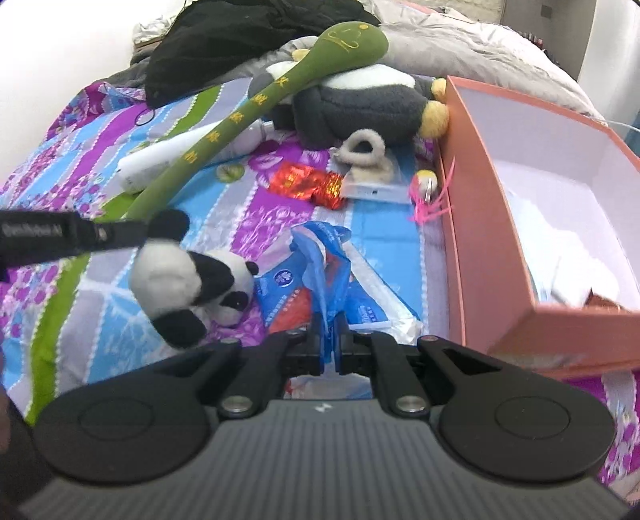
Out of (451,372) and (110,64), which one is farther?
(110,64)

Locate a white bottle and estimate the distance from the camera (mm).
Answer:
[159,164], 347 mm

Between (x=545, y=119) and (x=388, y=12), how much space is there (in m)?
0.779

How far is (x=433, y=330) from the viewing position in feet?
0.747

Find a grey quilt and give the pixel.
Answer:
(459, 43)

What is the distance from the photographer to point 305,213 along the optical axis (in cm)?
32.1

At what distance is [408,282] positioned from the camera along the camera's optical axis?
261 millimetres

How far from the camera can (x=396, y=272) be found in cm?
26.8

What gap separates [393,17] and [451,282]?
98.0 centimetres

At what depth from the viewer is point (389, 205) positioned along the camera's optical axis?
1.069 feet

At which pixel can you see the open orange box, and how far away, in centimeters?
[475,208], 20.9 centimeters

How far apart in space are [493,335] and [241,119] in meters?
0.340

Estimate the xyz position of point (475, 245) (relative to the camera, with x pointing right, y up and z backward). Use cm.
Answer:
(11.2, 0.1, -20.0)

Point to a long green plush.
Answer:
(256, 104)

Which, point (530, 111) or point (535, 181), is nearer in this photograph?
point (530, 111)

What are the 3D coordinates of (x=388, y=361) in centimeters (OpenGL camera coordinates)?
(1.7, -3.0, -7.3)

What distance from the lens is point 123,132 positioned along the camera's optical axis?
48.2cm

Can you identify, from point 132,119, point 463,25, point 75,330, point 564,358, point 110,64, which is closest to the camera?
point 564,358

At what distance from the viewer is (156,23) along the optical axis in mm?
1189

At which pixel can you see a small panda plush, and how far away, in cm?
(172,275), 15.6 cm

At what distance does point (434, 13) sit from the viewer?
813mm

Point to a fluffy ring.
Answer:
[364,147]

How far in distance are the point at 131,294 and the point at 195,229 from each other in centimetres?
10.2
